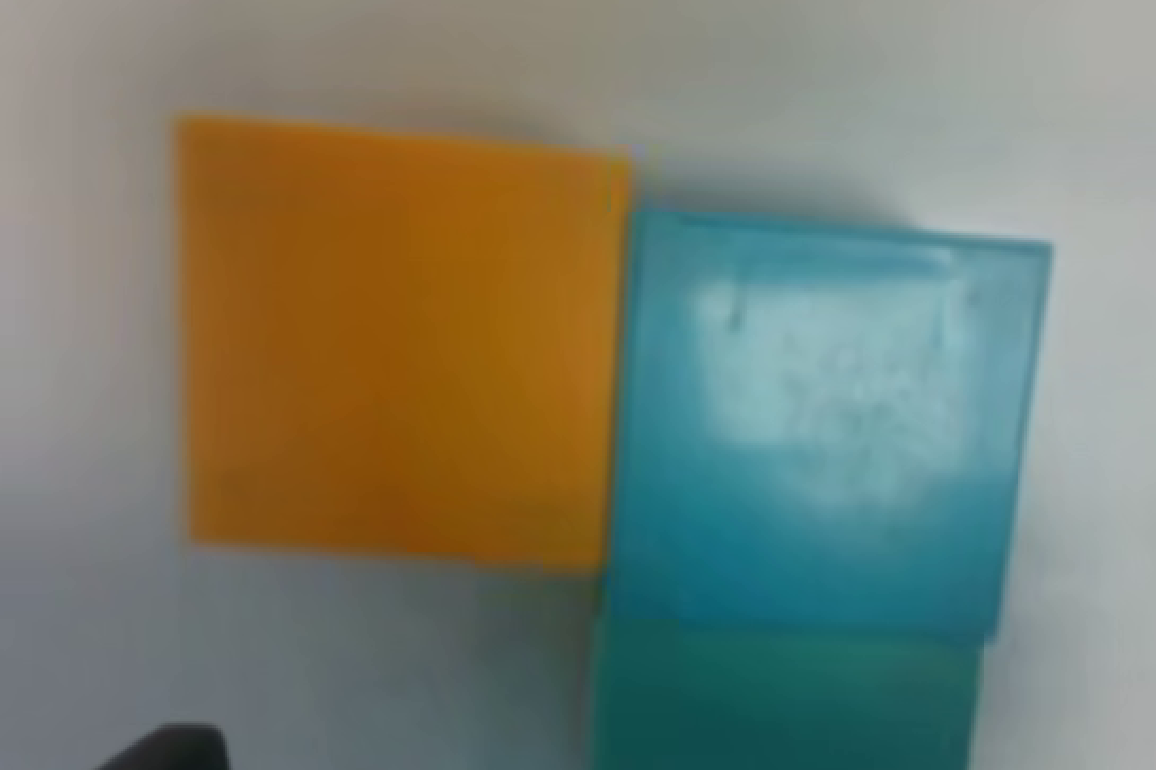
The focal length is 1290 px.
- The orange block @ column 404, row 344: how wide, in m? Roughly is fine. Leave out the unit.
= 0.04
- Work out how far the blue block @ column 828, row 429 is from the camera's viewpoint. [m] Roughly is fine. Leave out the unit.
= 0.12
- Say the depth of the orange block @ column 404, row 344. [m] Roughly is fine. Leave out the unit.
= 0.12
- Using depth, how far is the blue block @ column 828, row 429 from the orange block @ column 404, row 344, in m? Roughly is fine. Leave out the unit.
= 0.04
